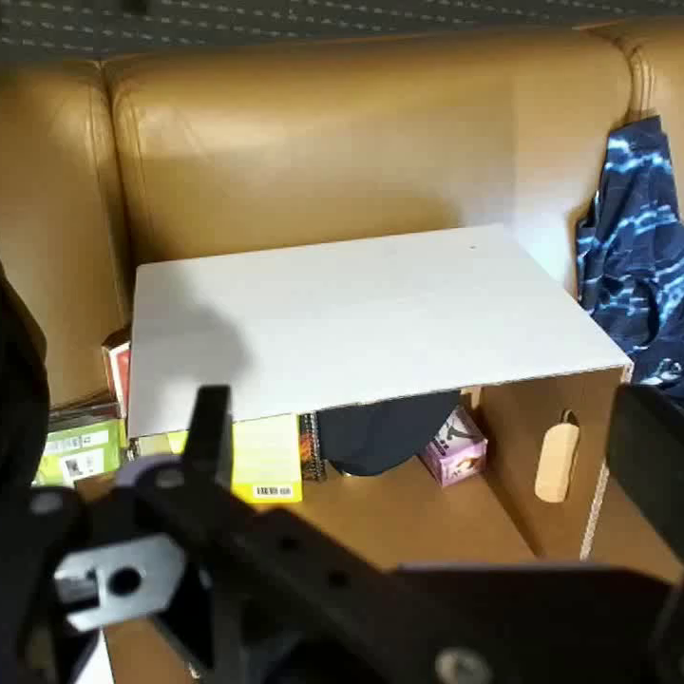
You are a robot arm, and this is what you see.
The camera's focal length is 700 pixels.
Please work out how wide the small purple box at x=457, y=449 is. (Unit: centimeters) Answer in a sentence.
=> The breadth of the small purple box at x=457, y=449 is about 7.7 centimeters.
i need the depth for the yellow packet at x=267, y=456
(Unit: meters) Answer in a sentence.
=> From the lens, the yellow packet at x=267, y=456 is about 0.762 meters away.
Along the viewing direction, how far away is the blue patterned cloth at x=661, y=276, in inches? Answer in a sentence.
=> The blue patterned cloth at x=661, y=276 has a depth from the camera of 34.6 inches.
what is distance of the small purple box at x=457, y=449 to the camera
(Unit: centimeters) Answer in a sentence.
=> Measured from the camera, the small purple box at x=457, y=449 is 82.4 centimeters away.
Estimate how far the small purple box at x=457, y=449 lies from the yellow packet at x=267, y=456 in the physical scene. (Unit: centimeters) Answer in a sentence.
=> The distance separating the yellow packet at x=267, y=456 and the small purple box at x=457, y=449 is roughly 23.1 centimeters.
